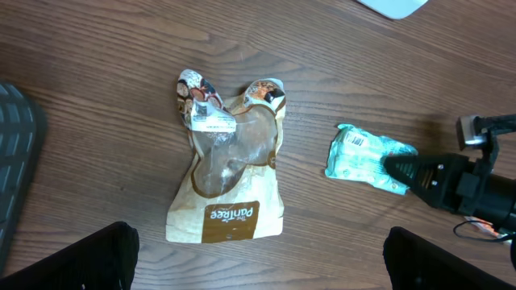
Query: from the fingertips, is the teal packet seen at (360, 149) under 6.3 inches away
(Y/N)
Result: N
